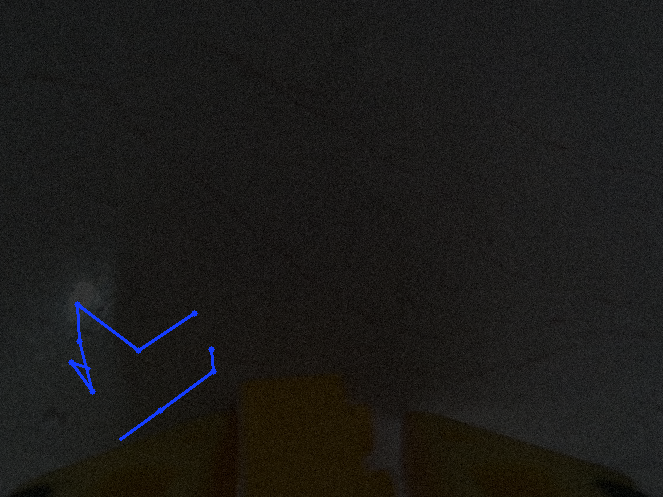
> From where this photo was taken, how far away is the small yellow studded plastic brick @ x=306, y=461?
7.1 centimetres or so.
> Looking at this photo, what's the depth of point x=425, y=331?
Roughly 9.0 centimetres.
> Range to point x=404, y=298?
Around 8.7 centimetres.
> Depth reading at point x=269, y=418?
7.9 centimetres, roughly.
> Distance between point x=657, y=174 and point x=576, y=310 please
It comes to 2.9 centimetres.
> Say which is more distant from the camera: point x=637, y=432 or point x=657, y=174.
My answer is point x=637, y=432.
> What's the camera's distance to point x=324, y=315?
Depth: 8.5 centimetres.
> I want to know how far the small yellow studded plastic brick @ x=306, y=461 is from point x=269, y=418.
Close to 1.1 centimetres.
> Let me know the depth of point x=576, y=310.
The camera is 9.5 centimetres from point x=576, y=310.
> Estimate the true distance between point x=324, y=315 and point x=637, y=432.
Somewhere around 8.8 centimetres.
